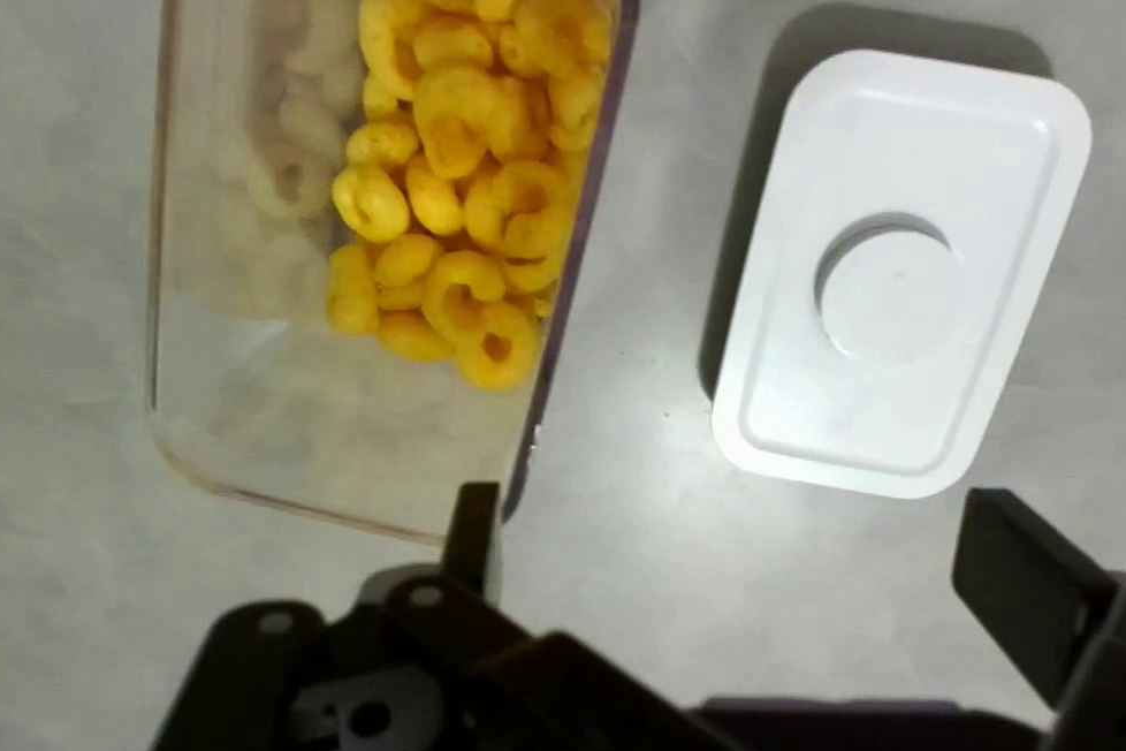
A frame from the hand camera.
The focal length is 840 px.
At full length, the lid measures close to 169mm.
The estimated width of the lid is 112mm.
